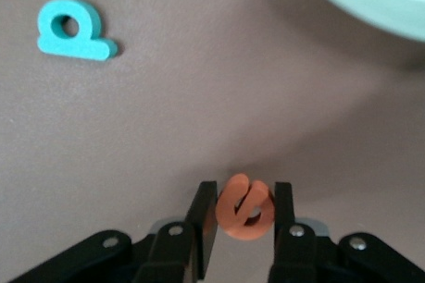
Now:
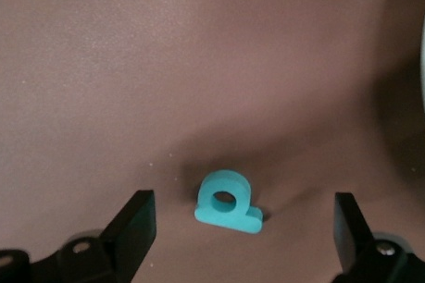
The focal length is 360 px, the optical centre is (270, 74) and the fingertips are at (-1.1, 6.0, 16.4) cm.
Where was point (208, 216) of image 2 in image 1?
[52, 46]
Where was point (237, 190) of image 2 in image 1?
[79, 13]
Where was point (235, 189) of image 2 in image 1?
[77, 11]
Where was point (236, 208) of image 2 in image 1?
[80, 33]
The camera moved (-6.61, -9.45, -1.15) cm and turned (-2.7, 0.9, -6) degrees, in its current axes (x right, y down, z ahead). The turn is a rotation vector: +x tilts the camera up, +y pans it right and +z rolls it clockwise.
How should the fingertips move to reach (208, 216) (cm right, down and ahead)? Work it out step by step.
Same point in image 1: (52, 46)
Lens distortion: small
With the camera's turn undone = (52, 46) rotated by (2.7, -0.9, 6) degrees = (48, 5)
Parallax in y = 5 − 216 = -211 px
Pixels from centre = 5 − 74 = -69 px
Depth = (focal length × move down − pixels from centre × move ahead) / parallax = (360 × (-9.45) − (-69) × (-1.15)) / (-211) = (-3402 − 79.35) / (-211) = -3481.35 / (-211) = 16.5 cm
Right of the camera = (x − centre x) × depth / focal length = (208 − 270) × 16.5 / 360 = -2.8 cm
Down from the camera = (y − centre y) × depth / focal length = (216 − 74) × 16.5 / 360 = 6.5 cm
From the fingertips = (right, down, depth) − fingertips = (-2.8, 6.5, 16.5) − (-1.1, 6.0, 16.4) = (-1.7, 0.5, 0.1) cm
Between the fingers? yes
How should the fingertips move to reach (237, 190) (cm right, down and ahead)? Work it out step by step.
Same point in image 1: (79, 13)
Lens distortion: small
With the camera's turn undone = (79, 13) rotated by (2.7, -0.9, 6) degrees = (78, -26)
Parallax in y = -26 − 190 = -216 px
Pixels from centre = -26 − 74 = -100 px
Depth = (focal length × move down − pixels from centre × move ahead) / parallax = (360 × (-9.45) − (-100) × (-1.15)) / (-216) = (-3402 − 115) / (-216) = -3517 / (-216) = 16.3 cm
Right of the camera = (x − centre x) × depth / focal length = (237 − 270) × 16.3 / 360 = -1.5 cm
Down from the camera = (y − centre y) × depth / focal length = (190 − 74) × 16.3 / 360 = 5.3 cm
From the fingertips = (right, down, depth) − fingertips = (-1.5, 5.3, 16.3) − (-1.1, 6.0, 16.4) = (-0.4, -0.7, -0.1) cm
Between the fingers? yes
